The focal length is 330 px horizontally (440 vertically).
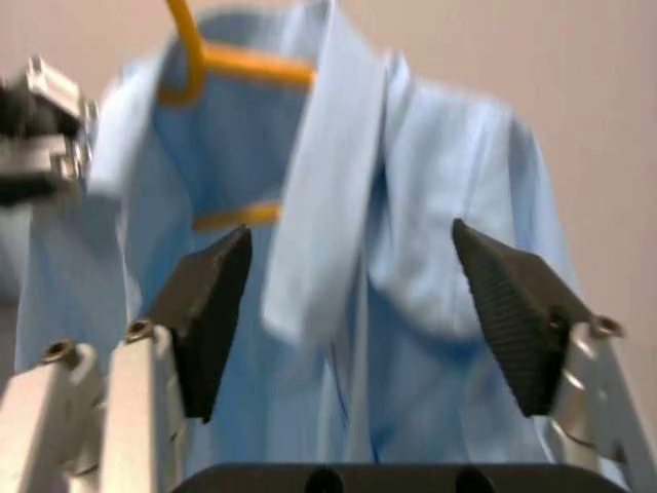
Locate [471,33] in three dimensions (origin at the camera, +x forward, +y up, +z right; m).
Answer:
(0.547, 0.265, 0.242)

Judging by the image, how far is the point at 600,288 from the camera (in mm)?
558

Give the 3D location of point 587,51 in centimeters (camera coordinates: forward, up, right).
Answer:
(48.9, 21.7, 39.1)

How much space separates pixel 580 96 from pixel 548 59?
0.211 feet

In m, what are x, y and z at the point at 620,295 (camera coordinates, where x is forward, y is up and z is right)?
(0.548, -0.062, 0.493)

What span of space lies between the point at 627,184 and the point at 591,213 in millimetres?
53

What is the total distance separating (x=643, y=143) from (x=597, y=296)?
0.19 m

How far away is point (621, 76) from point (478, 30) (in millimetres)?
207

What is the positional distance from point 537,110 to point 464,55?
0.14 metres

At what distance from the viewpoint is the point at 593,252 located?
549 millimetres

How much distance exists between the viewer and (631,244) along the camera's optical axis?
0.52m

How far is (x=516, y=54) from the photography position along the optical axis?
52.7cm

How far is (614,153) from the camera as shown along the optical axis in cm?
50.6

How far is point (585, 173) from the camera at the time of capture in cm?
52.8

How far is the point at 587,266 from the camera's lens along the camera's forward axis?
55.8 cm

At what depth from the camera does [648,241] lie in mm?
514

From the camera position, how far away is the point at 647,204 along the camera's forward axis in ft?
1.65
